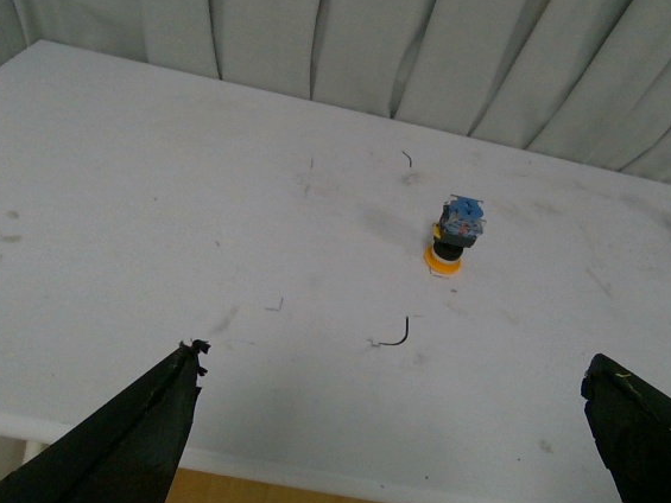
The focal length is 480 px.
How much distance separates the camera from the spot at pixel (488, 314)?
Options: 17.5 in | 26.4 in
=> 17.5 in
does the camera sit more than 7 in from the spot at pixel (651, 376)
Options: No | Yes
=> Yes
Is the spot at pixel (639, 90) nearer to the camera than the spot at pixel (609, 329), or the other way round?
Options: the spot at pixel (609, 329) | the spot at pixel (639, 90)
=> the spot at pixel (609, 329)
